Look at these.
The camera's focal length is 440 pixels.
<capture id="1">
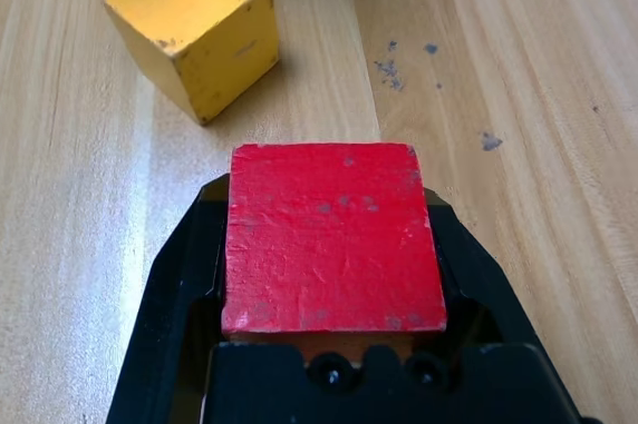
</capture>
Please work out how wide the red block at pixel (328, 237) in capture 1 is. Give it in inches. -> 1.6 in.
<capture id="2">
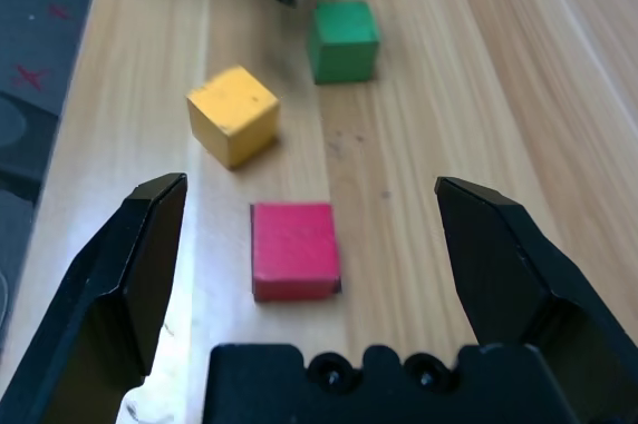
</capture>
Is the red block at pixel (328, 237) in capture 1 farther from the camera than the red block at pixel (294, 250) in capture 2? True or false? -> False.
